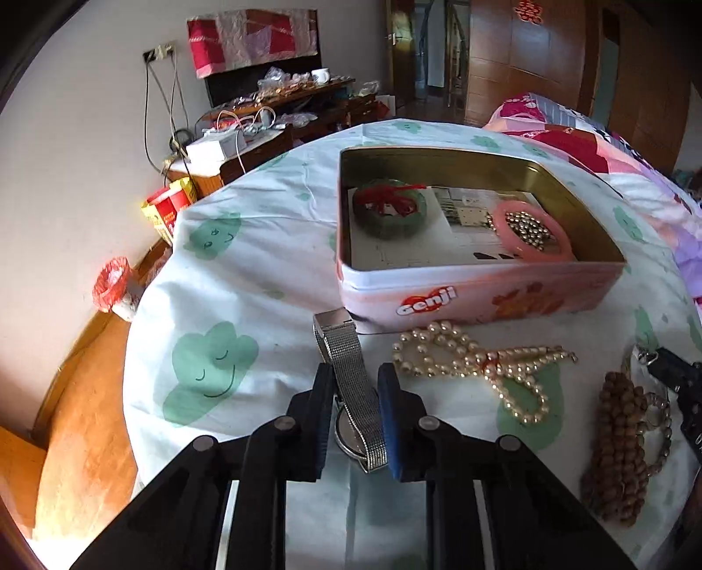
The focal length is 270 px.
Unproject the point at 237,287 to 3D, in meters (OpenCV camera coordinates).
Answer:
(-0.071, -0.009, 0.154)

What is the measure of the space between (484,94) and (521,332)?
311.1 cm

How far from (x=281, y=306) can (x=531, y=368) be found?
147 mm

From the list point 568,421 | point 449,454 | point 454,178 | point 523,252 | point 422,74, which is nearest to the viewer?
point 449,454

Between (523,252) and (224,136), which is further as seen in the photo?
(224,136)

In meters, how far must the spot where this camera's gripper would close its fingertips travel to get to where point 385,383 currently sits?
0.03

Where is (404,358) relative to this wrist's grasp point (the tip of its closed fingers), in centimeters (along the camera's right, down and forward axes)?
(2.6, -0.7, 0.2)

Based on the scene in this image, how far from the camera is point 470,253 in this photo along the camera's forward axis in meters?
0.18

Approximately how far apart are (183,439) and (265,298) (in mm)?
93

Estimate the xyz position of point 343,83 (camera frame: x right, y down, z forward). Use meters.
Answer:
(-0.057, -1.262, 1.176)

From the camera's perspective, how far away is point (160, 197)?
0.92 m

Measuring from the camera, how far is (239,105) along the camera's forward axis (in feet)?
3.10

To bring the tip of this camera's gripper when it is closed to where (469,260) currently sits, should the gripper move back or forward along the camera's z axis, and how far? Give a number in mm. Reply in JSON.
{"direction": "forward", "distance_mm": 45}

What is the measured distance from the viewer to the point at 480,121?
221.5 centimetres

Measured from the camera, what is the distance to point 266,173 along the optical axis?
258 mm

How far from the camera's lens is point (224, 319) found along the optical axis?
0.451 ft

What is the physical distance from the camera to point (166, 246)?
3.656 ft

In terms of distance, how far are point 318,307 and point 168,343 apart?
94mm

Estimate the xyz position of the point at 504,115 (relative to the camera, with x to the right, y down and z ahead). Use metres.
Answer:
(0.764, -0.949, 0.963)

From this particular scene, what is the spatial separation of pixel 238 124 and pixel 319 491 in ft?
4.41

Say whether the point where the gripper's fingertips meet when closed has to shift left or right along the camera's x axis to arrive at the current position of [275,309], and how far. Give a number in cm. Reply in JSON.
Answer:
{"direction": "left", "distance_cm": 4.4}

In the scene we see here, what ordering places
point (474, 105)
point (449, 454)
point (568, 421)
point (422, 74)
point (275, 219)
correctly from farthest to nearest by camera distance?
point (422, 74) → point (474, 105) → point (275, 219) → point (568, 421) → point (449, 454)

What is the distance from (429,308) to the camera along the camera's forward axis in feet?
0.43

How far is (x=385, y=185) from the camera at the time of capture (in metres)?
0.20

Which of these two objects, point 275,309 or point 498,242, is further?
point 498,242

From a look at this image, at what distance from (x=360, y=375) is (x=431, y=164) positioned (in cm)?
19.7

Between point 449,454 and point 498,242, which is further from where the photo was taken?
point 498,242
